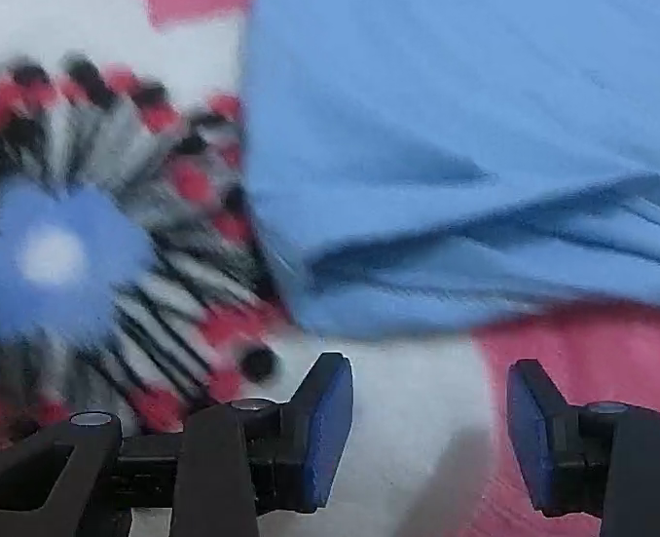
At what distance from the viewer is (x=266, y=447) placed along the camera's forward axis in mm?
108

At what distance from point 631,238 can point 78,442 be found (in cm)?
18.0

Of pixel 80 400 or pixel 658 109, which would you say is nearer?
pixel 80 400

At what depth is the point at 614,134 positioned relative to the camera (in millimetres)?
254

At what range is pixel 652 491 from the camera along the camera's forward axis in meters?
0.08

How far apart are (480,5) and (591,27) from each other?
0.06m

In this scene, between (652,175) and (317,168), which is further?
(652,175)

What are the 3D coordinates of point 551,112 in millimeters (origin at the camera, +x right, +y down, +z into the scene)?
(79, -56, 249)

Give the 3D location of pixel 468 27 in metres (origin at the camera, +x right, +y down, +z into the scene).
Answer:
(0.053, -0.094, 0.270)

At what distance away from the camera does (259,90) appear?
0.20m

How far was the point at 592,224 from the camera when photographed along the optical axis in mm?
213

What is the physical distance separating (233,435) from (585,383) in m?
0.12

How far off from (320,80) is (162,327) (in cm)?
9.6

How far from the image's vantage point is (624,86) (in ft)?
0.92

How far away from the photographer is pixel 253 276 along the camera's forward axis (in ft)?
0.57

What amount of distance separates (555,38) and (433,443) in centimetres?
19.5

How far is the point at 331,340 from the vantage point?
174mm

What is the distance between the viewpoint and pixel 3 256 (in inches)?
6.08

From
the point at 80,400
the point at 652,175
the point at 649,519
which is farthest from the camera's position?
the point at 652,175

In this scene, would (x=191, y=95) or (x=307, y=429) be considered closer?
(x=307, y=429)

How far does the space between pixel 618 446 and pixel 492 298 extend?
100 millimetres

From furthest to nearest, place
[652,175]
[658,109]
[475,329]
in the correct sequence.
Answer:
[658,109] → [652,175] → [475,329]

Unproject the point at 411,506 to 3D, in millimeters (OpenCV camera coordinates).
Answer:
(19, 58, 172)
